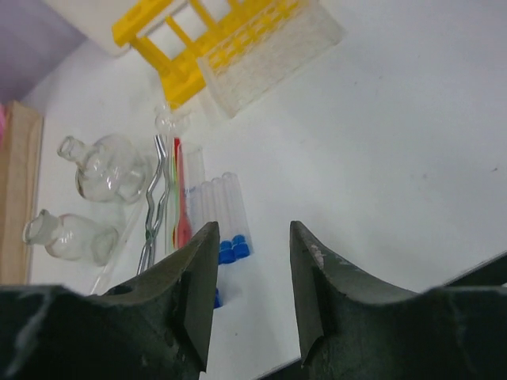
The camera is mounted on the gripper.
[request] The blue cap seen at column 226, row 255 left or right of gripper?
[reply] Left.
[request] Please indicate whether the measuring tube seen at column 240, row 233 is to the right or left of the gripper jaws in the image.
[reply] Left.
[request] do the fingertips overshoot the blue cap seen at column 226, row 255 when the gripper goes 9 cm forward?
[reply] Yes.
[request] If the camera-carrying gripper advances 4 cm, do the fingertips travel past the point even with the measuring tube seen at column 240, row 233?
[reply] No.
